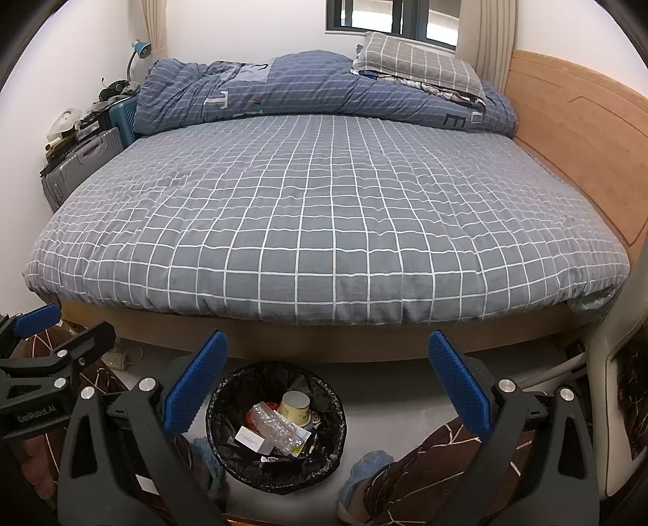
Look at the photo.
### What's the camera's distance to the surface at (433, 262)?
The camera is 33.8 cm from the surface at (433, 262).

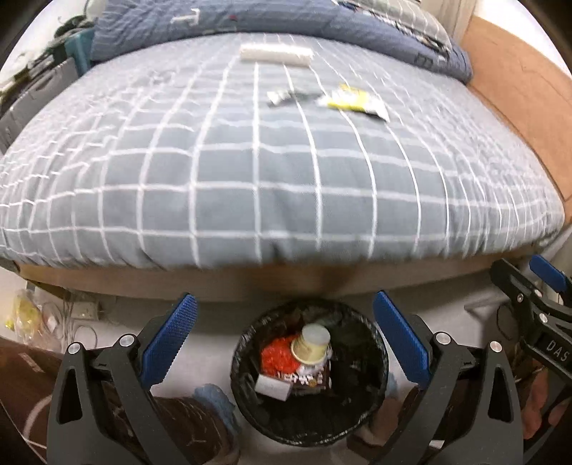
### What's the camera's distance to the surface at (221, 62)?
The camera is 31.3 cm from the surface at (221, 62).

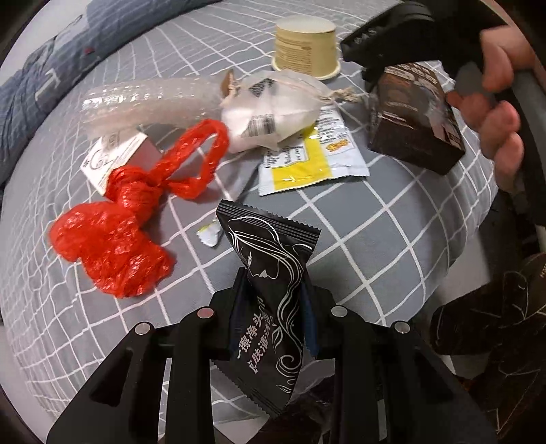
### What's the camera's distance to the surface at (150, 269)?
The camera is 13.8 cm from the surface at (150, 269).

